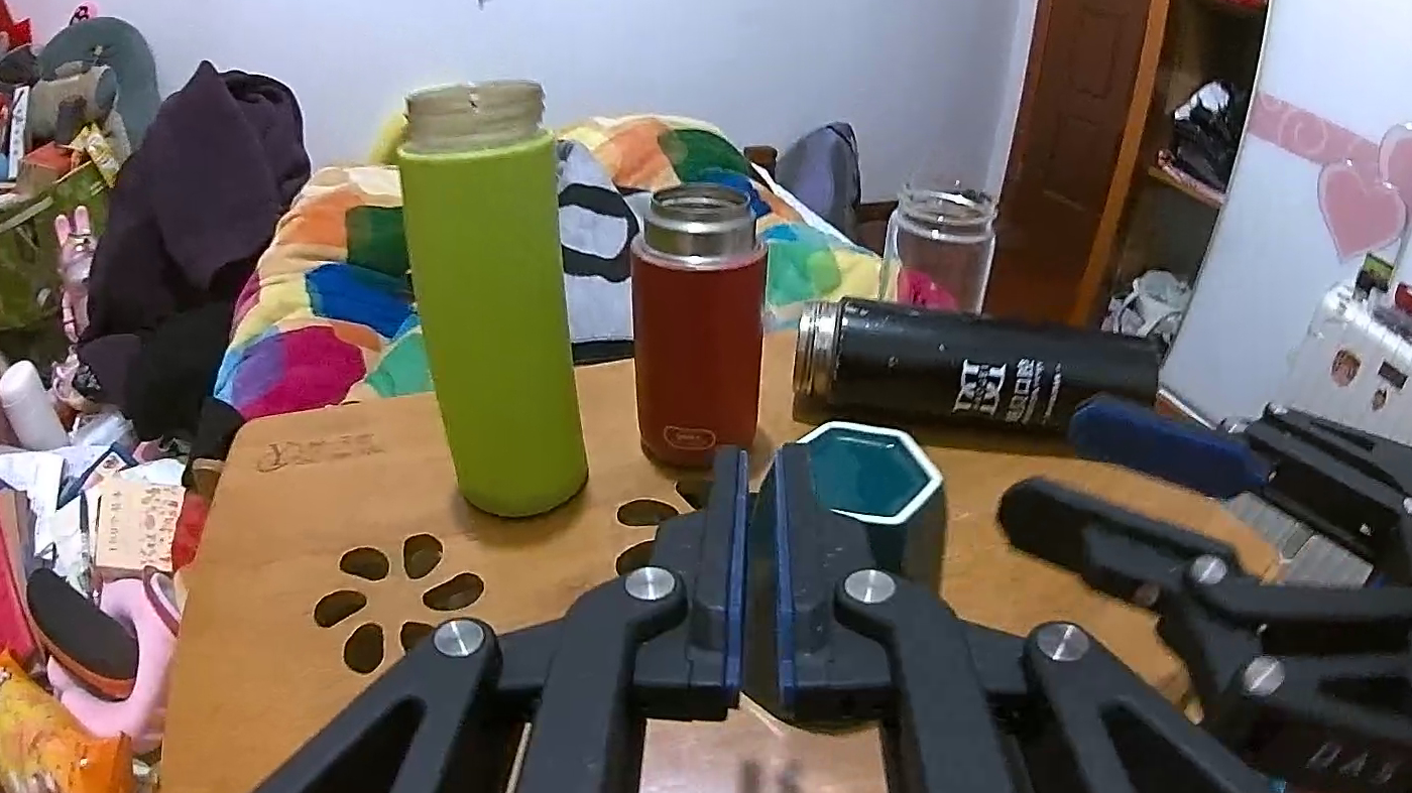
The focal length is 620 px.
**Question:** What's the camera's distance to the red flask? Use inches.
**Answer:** Roughly 10.0 inches

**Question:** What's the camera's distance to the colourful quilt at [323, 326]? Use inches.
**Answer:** Roughly 20.1 inches

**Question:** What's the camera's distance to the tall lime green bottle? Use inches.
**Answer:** Roughly 7.4 inches

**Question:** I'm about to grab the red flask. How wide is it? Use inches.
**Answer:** Roughly 2.2 inches

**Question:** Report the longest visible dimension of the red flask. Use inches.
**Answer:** Roughly 5.1 inches

